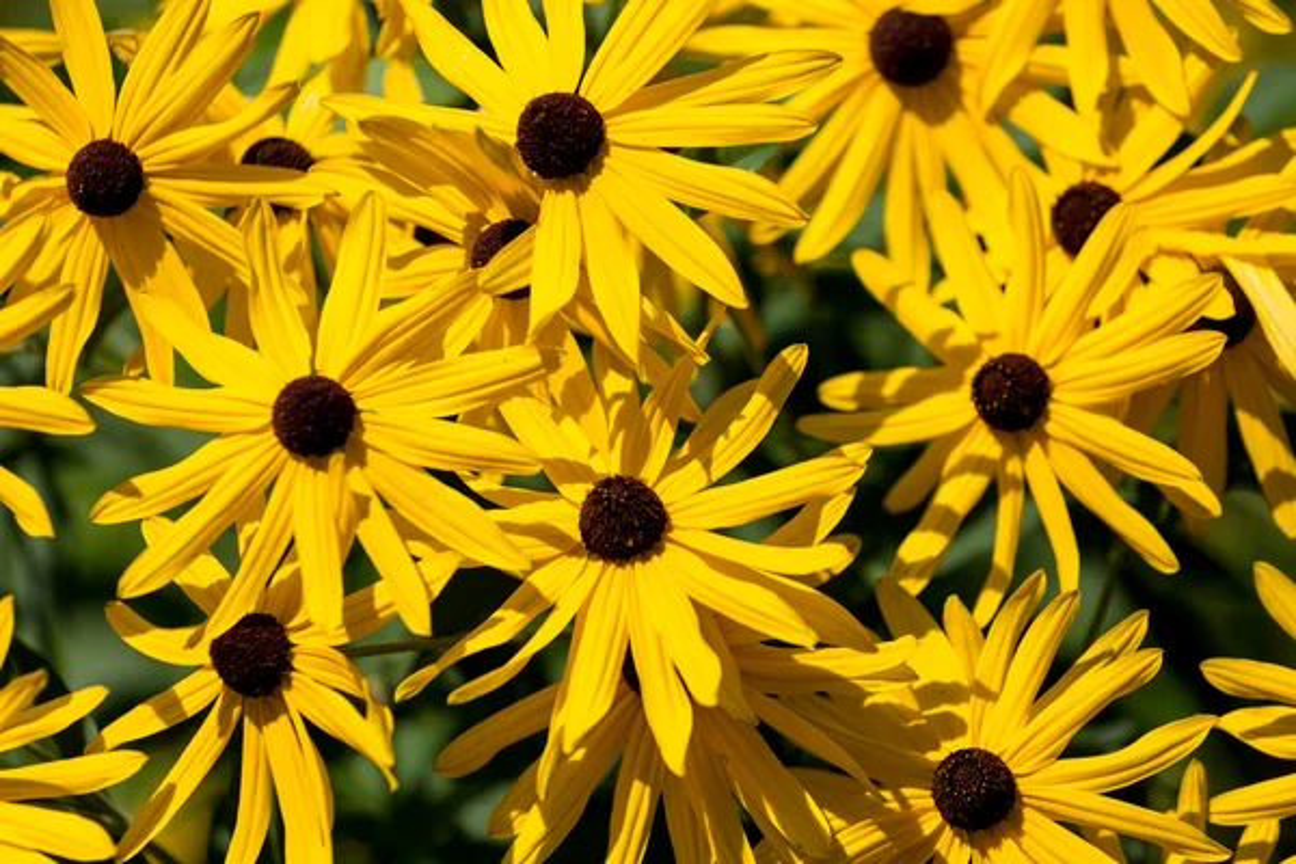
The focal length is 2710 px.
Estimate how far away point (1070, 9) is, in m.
0.532
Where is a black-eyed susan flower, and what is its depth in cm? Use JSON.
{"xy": [657, 545], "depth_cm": 47.0}
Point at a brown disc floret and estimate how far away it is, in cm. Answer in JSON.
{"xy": [623, 519], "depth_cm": 46.6}
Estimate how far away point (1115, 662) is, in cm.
47.4
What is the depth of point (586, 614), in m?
0.466
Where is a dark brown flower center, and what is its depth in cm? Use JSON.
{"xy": [560, 135], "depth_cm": 48.5}
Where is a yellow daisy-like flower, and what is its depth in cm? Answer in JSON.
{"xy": [320, 433], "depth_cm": 46.8}
